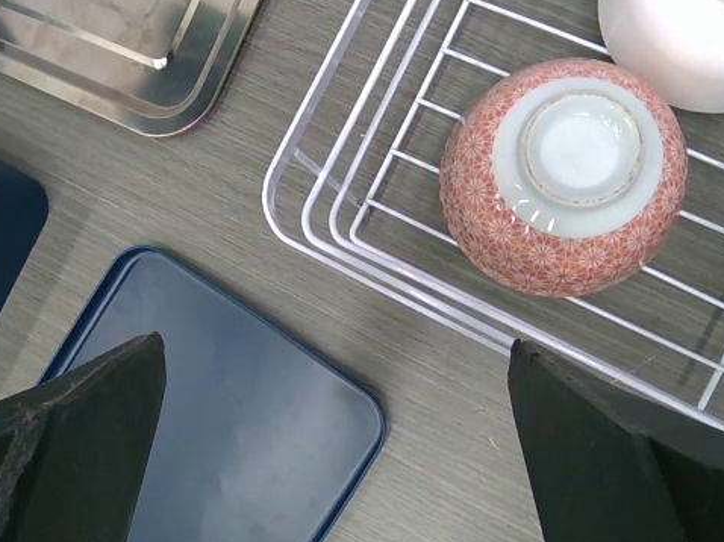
Suppose the fingertips of the gripper sit at the origin. Along the camera axes, x right, y up, z backward, where is the blue lid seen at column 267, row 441, in centimeters? (-4.0, -7.2, -18.2)
